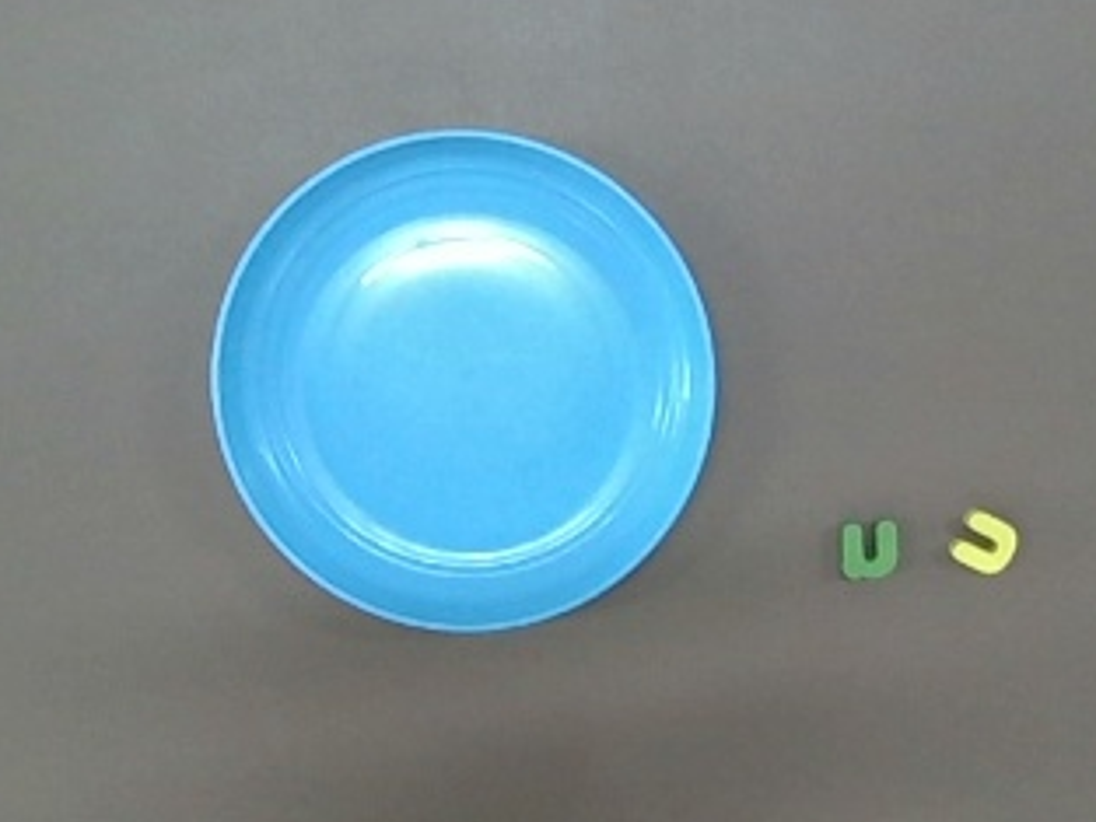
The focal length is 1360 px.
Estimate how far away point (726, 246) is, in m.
0.552
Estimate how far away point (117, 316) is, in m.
0.547
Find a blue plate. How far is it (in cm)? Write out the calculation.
Location: (463, 362)
Endpoints: (286, 203), (640, 557)
Size in the image = √((640 - 286)² + (557 - 203)²) = 501 px
Actual size ≈ 19.6 cm
Distance from the camera = focal length · actual size / size in the image = 1360 · 19.6 / 501 = 53.2 cm
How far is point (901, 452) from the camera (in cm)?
56.8
